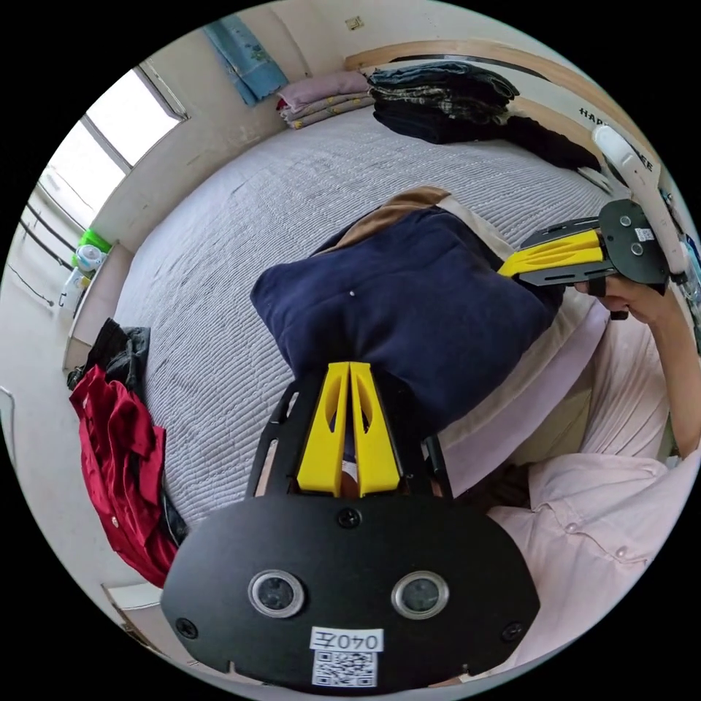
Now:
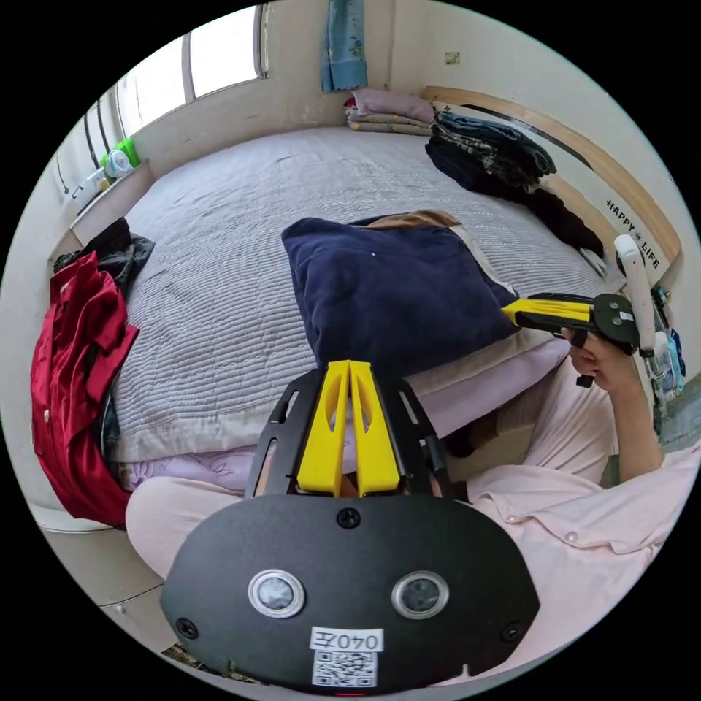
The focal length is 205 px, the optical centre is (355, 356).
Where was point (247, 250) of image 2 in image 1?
[229, 317]
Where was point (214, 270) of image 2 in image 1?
[206, 351]
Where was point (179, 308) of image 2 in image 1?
[190, 402]
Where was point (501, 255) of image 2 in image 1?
[508, 213]
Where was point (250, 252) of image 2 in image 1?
[232, 319]
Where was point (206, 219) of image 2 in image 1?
[184, 288]
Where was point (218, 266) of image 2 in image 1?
[209, 345]
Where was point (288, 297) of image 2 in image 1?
[283, 368]
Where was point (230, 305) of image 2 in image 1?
[232, 391]
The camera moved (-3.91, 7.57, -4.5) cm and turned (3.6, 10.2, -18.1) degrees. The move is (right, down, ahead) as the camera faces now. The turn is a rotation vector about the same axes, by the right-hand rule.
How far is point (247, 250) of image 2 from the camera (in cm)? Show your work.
In image 1: (229, 317)
Lens distortion: too large to triangulate
Depth ≈ 31.8 cm
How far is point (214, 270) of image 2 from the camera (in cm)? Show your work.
In image 1: (206, 351)
Lens distortion: too large to triangulate
Depth ≈ 29.6 cm
